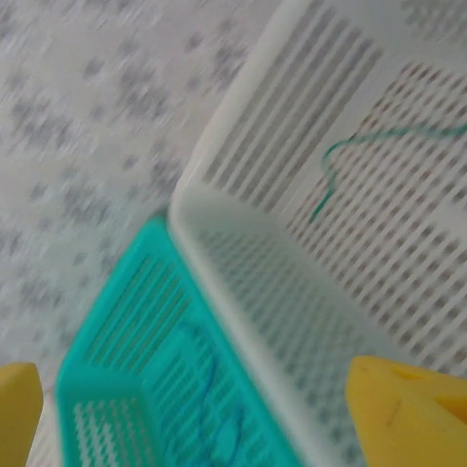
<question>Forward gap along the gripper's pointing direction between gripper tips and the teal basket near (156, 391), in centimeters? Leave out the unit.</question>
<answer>26.7</answer>
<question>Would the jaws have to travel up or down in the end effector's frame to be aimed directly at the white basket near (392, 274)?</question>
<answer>down</answer>
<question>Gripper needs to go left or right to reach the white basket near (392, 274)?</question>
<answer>right</answer>
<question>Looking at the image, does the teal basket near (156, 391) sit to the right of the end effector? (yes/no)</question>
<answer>no</answer>
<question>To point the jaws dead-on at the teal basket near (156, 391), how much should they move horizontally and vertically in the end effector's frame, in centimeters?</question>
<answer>left: 4.0, then down: 29.9</answer>
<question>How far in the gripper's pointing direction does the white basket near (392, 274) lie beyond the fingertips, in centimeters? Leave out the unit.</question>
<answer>16.5</answer>
